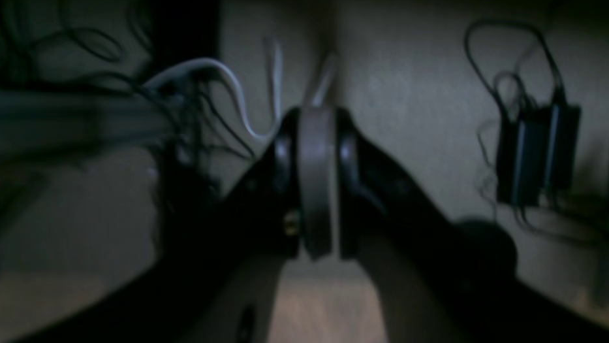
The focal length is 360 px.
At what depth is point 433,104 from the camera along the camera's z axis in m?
0.32

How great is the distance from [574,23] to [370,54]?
0.673ft

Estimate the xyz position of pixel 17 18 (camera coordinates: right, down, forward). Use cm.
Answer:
(-21.3, -11.4, 27.5)

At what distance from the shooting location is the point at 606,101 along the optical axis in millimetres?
339

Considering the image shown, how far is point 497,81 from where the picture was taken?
324 mm

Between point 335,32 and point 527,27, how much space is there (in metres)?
0.18

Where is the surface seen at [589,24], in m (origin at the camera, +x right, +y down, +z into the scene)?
(0.275, -0.142, 0.321)

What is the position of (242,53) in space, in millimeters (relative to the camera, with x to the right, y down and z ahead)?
(-51, -98, 297)

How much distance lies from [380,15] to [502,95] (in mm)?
141

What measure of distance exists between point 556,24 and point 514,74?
62 millimetres

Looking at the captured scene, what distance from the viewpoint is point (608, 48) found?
1.073 feet

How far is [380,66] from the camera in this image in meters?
0.31

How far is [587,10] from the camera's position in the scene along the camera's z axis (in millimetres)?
319

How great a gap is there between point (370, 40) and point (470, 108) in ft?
0.38

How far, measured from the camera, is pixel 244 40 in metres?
0.29

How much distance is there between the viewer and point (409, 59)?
31.3 centimetres

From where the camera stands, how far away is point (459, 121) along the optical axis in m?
0.33

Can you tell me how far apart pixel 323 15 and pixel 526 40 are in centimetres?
19.4
